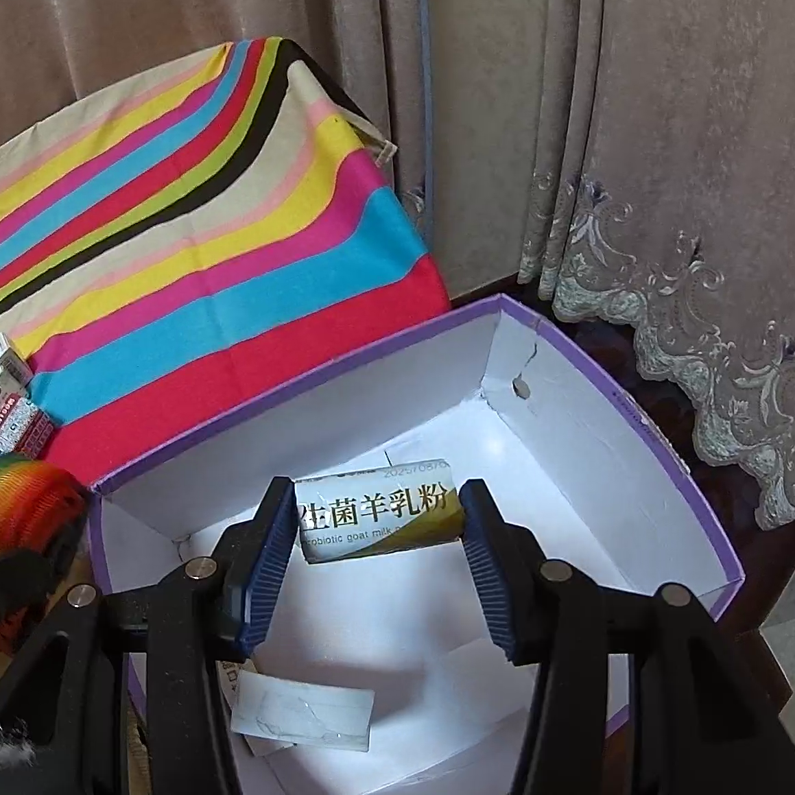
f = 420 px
1. Quick one: depth of the goat milk powder sachet at (x=388, y=508)?
0.109 metres.
2. Estimate the actual length of the goat milk powder sachet at (x=388, y=508).
0.044 metres.
3. What's the range from the camera to the large white box at (x=571, y=459)?
0.280 metres.
